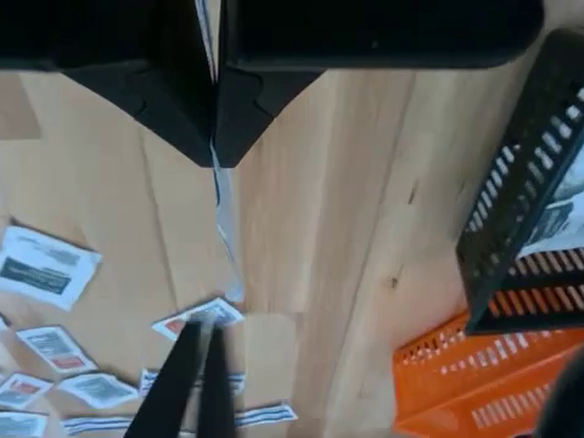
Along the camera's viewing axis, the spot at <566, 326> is 230 millimetres out.
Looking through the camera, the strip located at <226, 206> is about 204 millimetres away.
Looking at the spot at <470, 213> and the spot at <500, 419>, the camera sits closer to the spot at <470, 213>.
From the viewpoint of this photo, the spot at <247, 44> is 35 millimetres away.
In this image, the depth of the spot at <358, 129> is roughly 190 millimetres.
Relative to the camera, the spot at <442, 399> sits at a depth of 283 millimetres.
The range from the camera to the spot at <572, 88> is 149 millimetres.
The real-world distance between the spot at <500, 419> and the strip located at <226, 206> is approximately 309 millimetres.
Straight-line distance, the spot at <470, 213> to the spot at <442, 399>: 137 millimetres.
